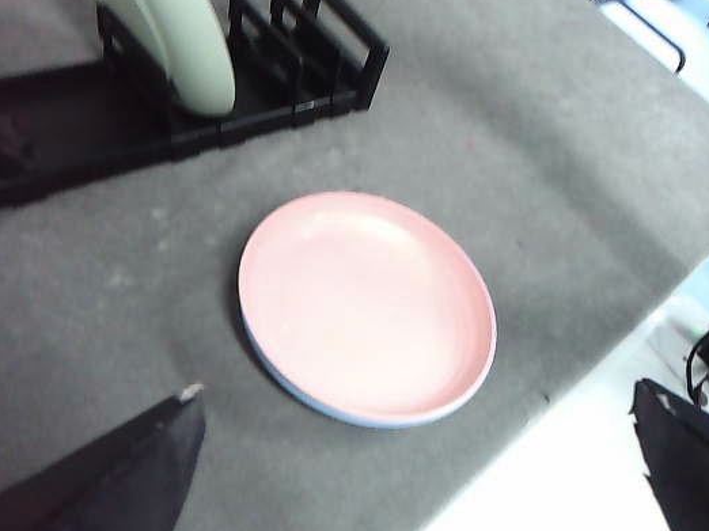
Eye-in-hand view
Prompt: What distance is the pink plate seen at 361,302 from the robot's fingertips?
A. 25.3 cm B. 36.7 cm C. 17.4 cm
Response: B

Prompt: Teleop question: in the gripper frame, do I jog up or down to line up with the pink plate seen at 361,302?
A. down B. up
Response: A

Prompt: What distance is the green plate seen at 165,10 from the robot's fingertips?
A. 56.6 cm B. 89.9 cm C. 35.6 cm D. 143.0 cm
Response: C

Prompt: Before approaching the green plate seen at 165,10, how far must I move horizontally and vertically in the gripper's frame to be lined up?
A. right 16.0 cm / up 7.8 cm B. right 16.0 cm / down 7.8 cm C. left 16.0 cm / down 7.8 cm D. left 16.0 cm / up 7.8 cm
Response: D

